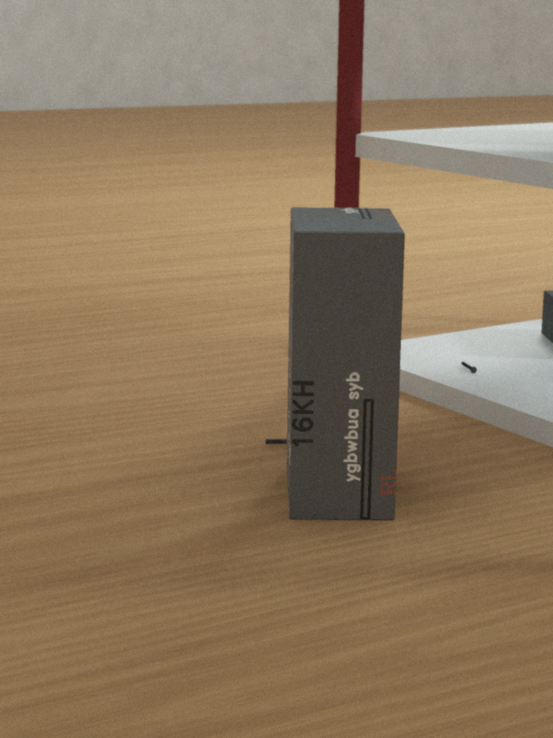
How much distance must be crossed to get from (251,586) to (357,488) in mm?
115

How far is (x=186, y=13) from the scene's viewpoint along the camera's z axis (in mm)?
3796

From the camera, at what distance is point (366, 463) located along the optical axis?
0.820 m

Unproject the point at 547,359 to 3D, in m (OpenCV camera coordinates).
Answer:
(0.214, -0.008, 1.134)

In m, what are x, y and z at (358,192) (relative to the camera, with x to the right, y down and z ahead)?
(0.064, -0.138, 1.121)

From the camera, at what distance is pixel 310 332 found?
80.0 cm

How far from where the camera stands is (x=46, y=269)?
1564 millimetres

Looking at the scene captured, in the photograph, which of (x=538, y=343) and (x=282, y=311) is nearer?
(x=538, y=343)

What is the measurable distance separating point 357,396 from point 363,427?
19 millimetres

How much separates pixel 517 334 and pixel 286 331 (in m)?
0.208

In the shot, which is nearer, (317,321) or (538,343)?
(317,321)

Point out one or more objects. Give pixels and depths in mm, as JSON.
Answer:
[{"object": "box", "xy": [343, 362], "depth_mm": 805}]

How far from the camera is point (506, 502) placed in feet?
2.825

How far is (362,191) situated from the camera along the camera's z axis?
2.218 metres

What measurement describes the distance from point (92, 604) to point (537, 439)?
1.270ft

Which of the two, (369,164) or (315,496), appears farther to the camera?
(369,164)

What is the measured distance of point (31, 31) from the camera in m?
3.597

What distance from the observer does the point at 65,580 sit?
0.739 meters
